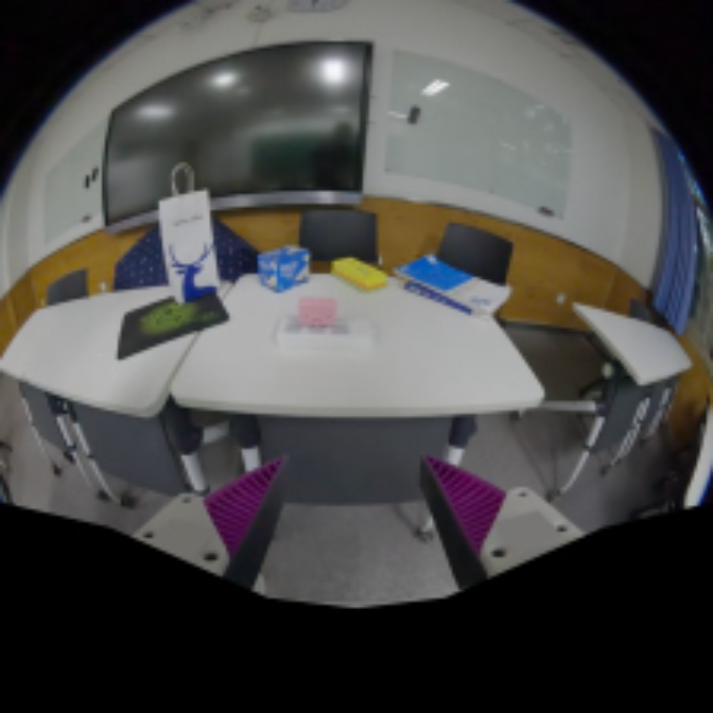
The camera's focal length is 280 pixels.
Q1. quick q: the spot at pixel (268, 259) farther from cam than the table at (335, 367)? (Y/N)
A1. Y

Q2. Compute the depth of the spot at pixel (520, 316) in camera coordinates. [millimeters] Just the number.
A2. 2153

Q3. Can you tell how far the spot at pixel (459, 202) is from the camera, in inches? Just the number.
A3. 60.9

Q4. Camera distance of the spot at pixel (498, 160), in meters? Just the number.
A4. 1.315

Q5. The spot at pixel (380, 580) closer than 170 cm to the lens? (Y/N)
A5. Y

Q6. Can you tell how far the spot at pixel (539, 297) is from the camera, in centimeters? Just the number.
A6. 202.8

